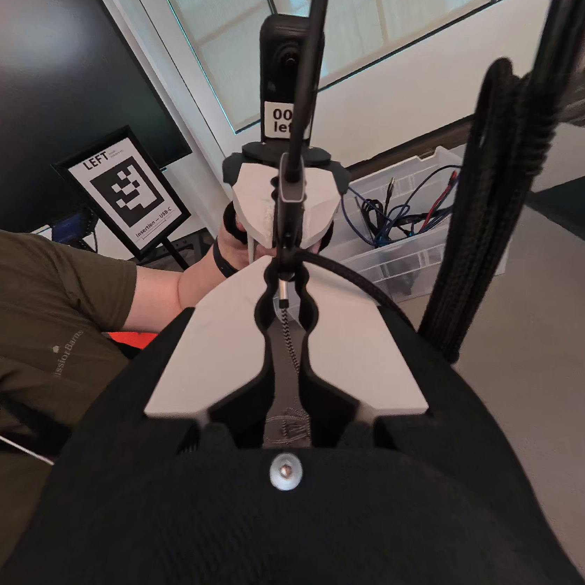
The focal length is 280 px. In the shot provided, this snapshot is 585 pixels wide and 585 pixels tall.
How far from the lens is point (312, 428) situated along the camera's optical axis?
29.8cm

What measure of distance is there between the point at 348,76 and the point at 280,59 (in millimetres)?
2749

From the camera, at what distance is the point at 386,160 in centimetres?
255.4

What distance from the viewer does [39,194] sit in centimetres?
142.5

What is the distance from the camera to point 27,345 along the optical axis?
1.023 feet

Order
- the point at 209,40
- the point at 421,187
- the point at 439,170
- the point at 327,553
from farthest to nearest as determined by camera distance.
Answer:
the point at 209,40 → the point at 421,187 → the point at 439,170 → the point at 327,553

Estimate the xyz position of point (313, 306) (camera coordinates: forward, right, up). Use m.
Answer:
(0.098, 0.008, -0.004)

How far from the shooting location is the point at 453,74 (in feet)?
7.347

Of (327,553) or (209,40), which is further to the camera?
(209,40)

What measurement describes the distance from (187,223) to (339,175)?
3112 mm

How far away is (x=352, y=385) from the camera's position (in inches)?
2.80

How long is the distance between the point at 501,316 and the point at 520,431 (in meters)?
0.120

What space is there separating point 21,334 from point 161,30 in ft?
9.354

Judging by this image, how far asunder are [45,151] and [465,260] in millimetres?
1848

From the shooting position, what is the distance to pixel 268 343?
0.272 feet

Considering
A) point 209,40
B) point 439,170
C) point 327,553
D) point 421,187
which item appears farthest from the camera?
point 209,40

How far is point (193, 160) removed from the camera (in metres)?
2.485

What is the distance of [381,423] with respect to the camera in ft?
0.211

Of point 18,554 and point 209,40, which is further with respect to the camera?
point 209,40

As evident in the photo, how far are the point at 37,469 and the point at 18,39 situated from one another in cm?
160.5

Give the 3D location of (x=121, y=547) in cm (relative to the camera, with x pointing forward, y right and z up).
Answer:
(4.4, -2.5, -3.7)

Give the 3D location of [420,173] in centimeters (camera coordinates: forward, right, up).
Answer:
(44.6, 20.9, 19.6)

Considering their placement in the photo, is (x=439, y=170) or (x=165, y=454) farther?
(x=439, y=170)
